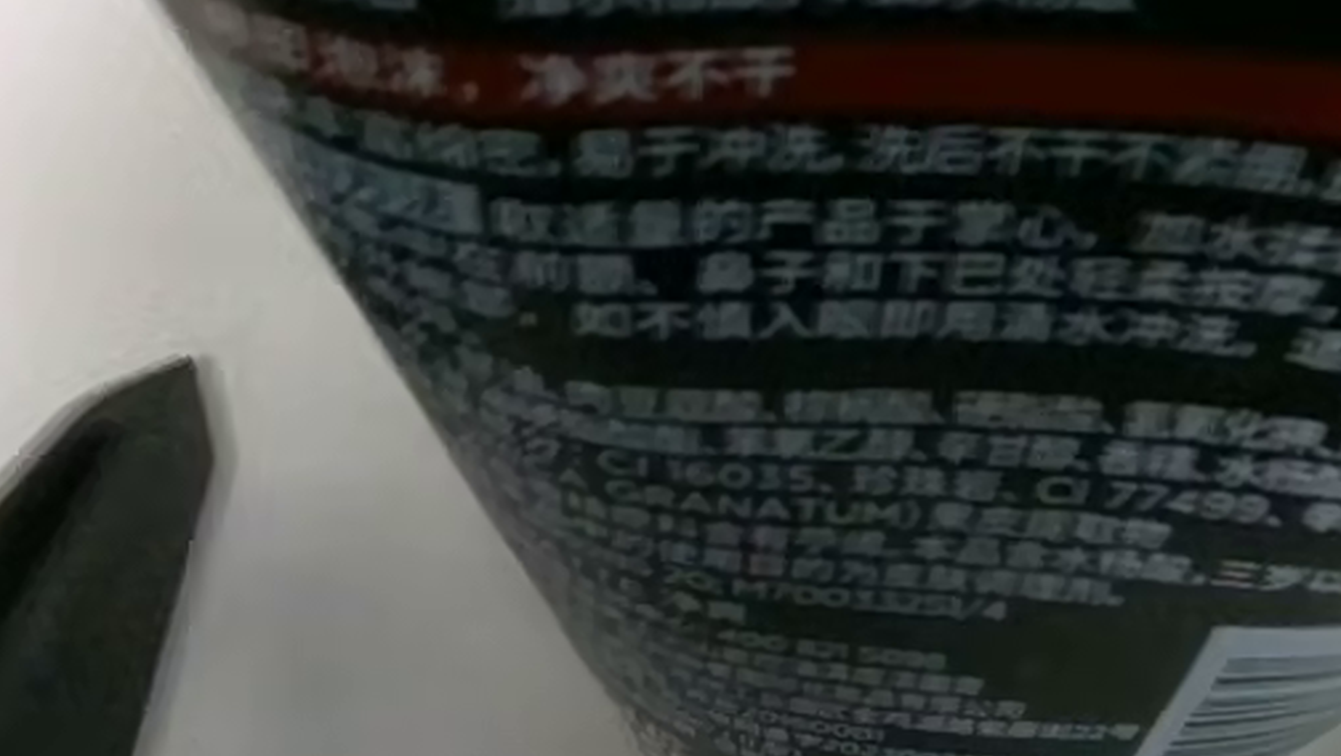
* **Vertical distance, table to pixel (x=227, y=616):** 0 centimeters
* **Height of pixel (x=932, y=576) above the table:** 8 centimeters
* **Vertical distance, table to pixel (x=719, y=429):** 9 centimeters
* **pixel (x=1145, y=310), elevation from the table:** 9 centimeters
